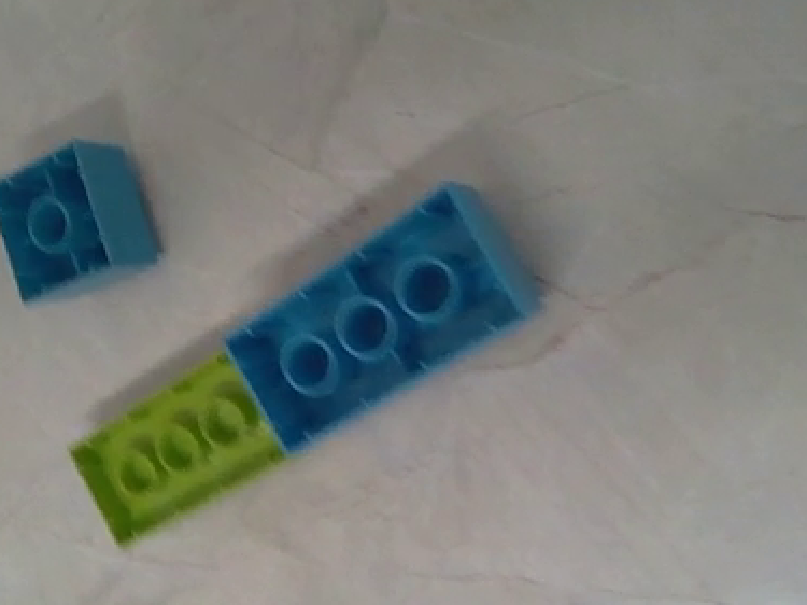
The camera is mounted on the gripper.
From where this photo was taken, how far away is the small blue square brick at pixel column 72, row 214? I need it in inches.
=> 8.1 in
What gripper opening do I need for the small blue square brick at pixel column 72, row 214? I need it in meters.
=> 0.037 m
